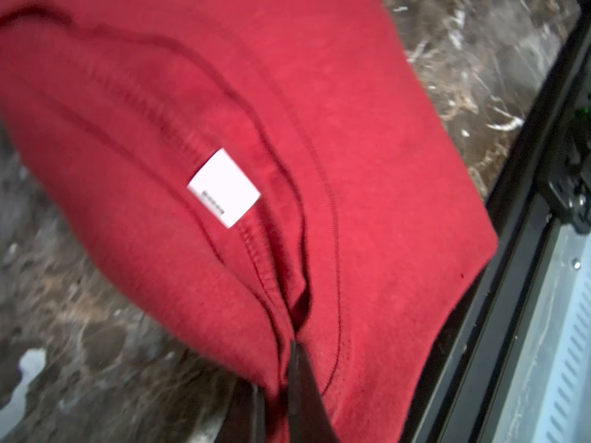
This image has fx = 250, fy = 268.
Q1. distance from the red shirt at (369, 153) to the tag at (224, 188)?
[A] 3.3 inches [B] 1.9 inches
A1. A

Q2. distance from the spot at (455, 35) to the spot at (29, 421)?
[A] 14.1 inches [B] 3.6 inches [C] 8.9 inches [D] 5.7 inches
A2. A

Q3. distance from the spot at (334, 400) to the spot at (524, 412)?
[A] 6.6 inches [B] 3.9 inches
A3. A

Q4. distance from the spot at (256, 170) to the spot at (387, 409)?
[A] 5.1 inches [B] 2.8 inches
A4. A

Q5. Distance to the spot at (455, 35) exceeds distance to the red shirt at (369, 153) by how much?
[A] 0.4 inches [B] 0.8 inches [C] 3.6 inches [D] 1.7 inches
A5. C

Q6. Looking at this photo, is the spot at (334, 400) or the tag at (224, 188) farther from where the picture was taken?
[A] the tag at (224, 188) [B] the spot at (334, 400)
A6. B

Q7. From where this photo was taken, how far away is the spot at (256, 170)?
[A] 1.9 inches [B] 0.9 inches [C] 4.2 inches [D] 8.9 inches
A7. C

